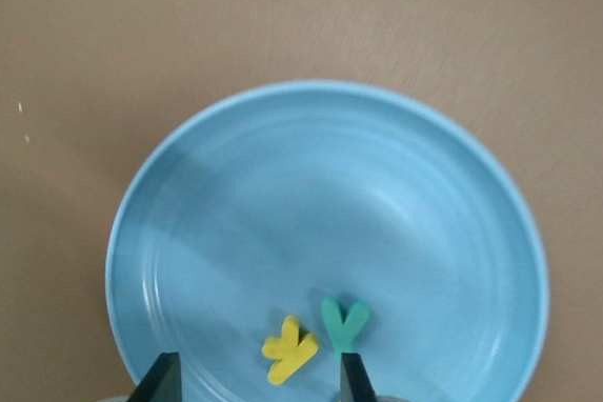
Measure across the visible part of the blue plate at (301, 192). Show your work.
Real size ≈ 19.4 cm
Opposite edges: (109, 318), (533, 220)
Apparent size = √((533 - 109)² + (318 - 220)²) = 435 px
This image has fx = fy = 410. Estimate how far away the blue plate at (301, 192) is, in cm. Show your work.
Distance = focal length × real size / apparent size = 410 × 19.4 / 435 = 18.3 cm
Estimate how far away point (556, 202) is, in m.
0.182
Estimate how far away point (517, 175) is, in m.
0.182
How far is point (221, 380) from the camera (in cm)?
21.7
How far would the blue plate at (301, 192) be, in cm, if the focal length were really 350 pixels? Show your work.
Distance = focal length × real size / apparent size = 350 × 19.4 / 435 = 15.6 cm
